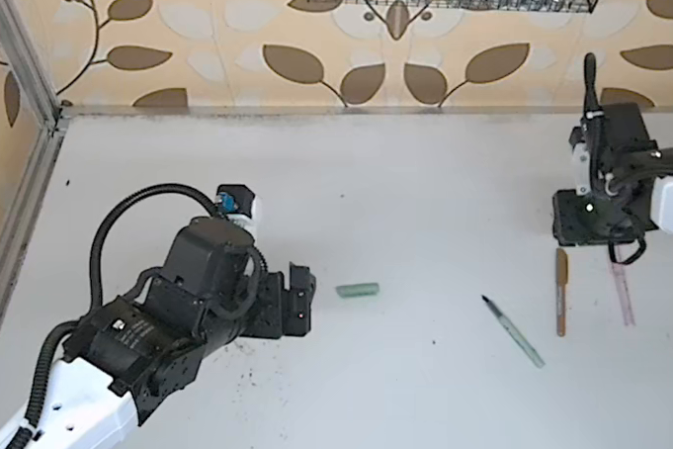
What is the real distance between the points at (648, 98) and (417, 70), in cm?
40.5
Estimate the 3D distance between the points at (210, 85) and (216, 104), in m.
0.045
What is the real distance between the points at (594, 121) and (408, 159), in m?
0.494
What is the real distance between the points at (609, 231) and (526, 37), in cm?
42.5
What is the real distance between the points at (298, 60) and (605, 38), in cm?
48.6
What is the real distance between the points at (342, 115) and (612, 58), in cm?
45.0
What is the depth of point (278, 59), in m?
1.183
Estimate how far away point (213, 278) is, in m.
0.584
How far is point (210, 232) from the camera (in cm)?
58.2
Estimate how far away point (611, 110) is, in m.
0.777
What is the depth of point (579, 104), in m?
1.249
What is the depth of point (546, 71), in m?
1.197
